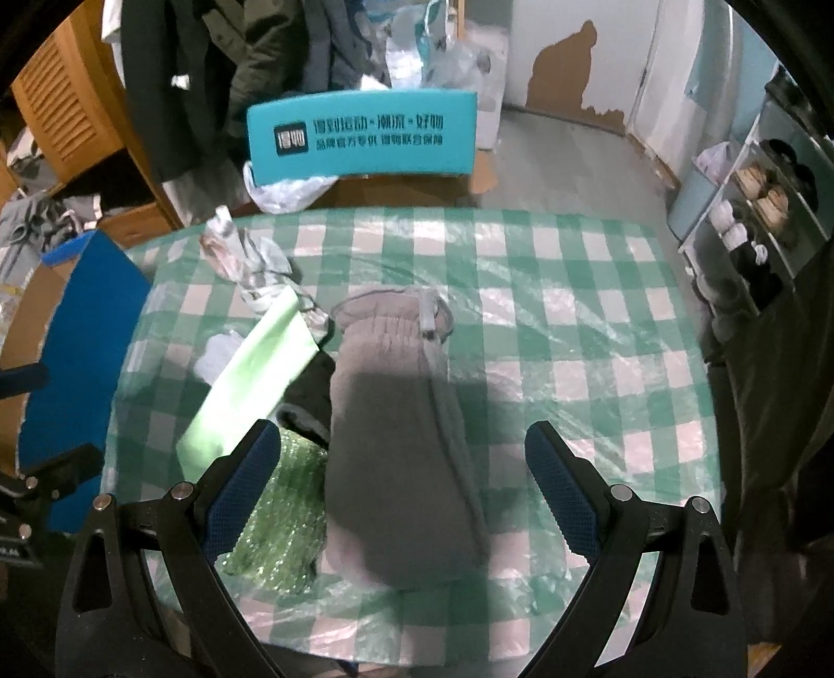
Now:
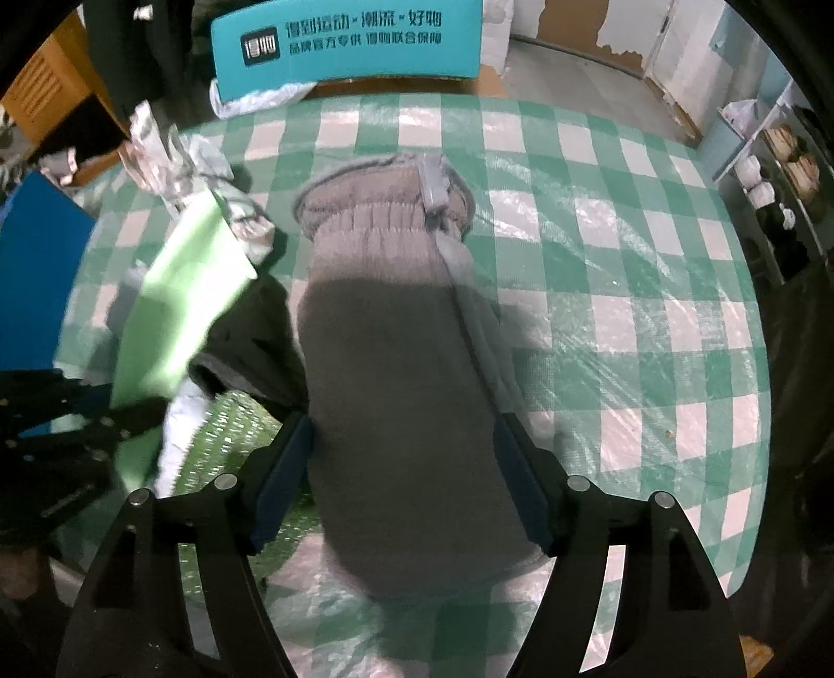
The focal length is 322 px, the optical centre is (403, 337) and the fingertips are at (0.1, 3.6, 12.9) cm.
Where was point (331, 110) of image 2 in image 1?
[362, 219]
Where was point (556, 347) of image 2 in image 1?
[526, 400]
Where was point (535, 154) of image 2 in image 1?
[514, 255]
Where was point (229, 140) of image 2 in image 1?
[278, 235]
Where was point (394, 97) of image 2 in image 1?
[410, 210]
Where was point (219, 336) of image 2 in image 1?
[298, 394]
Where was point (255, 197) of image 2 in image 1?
[307, 290]
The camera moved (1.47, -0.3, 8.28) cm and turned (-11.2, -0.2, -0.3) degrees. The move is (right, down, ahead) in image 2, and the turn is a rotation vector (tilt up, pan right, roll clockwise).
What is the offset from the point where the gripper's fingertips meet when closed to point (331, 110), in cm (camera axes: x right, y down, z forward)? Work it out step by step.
Same point in image 1: (362, 219)
Lens distortion: too large to triangulate
Depth by eye ≈ 19.6 cm
Right of the camera ≈ -5.5 cm
Down from the camera ≈ -17.3 cm
Offset = (right, down, depth) − fingertips = (-5.5, -17.3, 19.6) − (0.1, 3.6, 12.9) = (-5.6, -20.9, 6.7) cm
Between the fingers? no
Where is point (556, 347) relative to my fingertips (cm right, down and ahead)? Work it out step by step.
Same point in image 1: (526, 400)
Lens distortion: small
Without the rotation = (526, 400) rotated by (11.2, 0.2, 0.3) degrees = (525, 337)
Shift in x = 525 − 556 = -31 px
Pixels from centre = 525 − 403 = 122 px
Depth = (focal length × move right − pixels from centre × move ahead) / shift = (322 × 1.47 − 122 × 8.28) / (-31) = (473.34 − 1010.16) / (-31) = -536.82 / (-31) = 17.3 cm
Right of the camera ≈ 8.9 cm
Down from the camera ≈ 0.6 cm
Offset = (right, down, depth) − fingertips = (8.9, 0.6, 17.3) − (0.1, 3.6, 12.9) = (8.8, -3.0, 4.4) cm
Between the fingers? no
